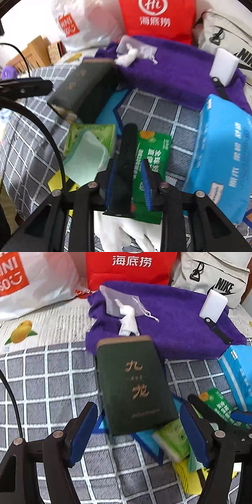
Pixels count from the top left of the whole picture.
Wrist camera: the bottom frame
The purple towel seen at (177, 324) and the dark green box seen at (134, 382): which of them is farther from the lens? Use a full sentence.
In this photo, of the purple towel seen at (177, 324) and the dark green box seen at (134, 382), the more distant one is the purple towel.
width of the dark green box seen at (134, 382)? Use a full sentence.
A gripper closing on the dark green box seen at (134, 382) needs an opening of about 8.0 cm.
